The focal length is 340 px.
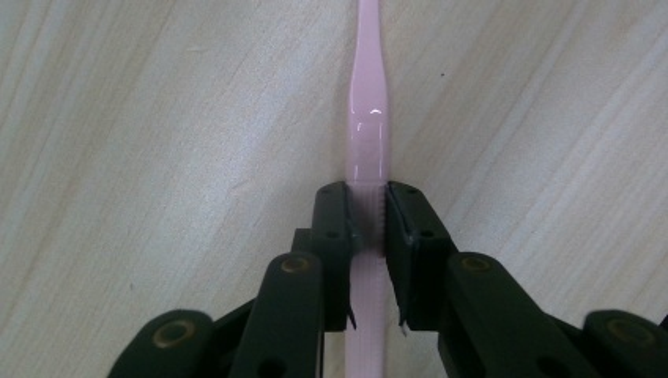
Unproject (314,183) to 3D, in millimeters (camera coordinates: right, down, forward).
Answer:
(-6, -2, 110)

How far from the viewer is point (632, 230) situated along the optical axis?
0.113 m

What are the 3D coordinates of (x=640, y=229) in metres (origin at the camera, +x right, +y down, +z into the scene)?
(0.102, 0.013, 0.113)

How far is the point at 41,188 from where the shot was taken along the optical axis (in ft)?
0.354

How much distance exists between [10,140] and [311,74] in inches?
3.78

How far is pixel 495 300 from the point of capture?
0.195 feet

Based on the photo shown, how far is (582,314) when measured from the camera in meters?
0.117

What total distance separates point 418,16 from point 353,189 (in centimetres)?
5.7

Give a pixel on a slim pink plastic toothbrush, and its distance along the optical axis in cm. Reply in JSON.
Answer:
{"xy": [367, 134], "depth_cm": 10.7}

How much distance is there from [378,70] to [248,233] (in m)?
0.066

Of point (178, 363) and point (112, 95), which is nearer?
point (178, 363)

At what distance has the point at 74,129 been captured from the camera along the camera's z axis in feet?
0.347

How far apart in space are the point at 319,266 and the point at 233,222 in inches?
2.05

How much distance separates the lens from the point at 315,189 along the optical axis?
0.362ft

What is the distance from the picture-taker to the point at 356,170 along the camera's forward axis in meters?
0.098

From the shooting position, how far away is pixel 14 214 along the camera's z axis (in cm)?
10.9
